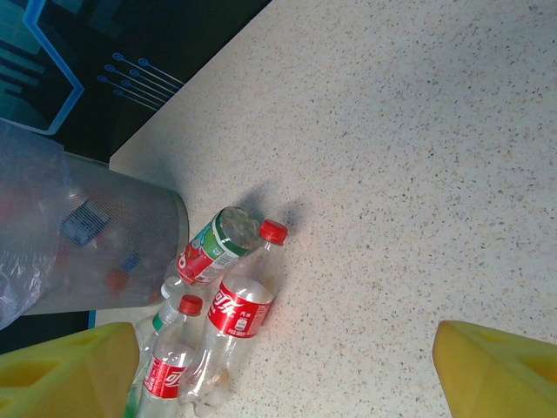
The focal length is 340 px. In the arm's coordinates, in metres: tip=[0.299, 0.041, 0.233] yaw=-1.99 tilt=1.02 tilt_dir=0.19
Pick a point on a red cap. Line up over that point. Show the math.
Red cap: pixel (273, 231)
Where the gripper would land: (491, 326)
Gap right in the image: about -0.182 m
Gap up in the image: about 0.099 m
Image right, in the arm's axes = (cos(yaw), sin(yaw)) = (cos(-1.99), sin(-1.99)) = (-0.407, -0.913)
Image up, in the arm's axes = (-sin(yaw), cos(yaw)) = (0.913, -0.407)
Move = gap right * image right + gap up * image up = -0.182 * (-0.407, -0.913) + 0.099 * (0.913, -0.407) = (0.164, 0.126) m
Target = tip + move = (0.299, 0.041) + (0.164, 0.126) = (0.463, 0.167) m
Length of the move = sqrt(0.164^2 + 0.126^2) = 0.207 m
Lined up before the move (within 0.02 m)? 0.207 >= 0.02, so no
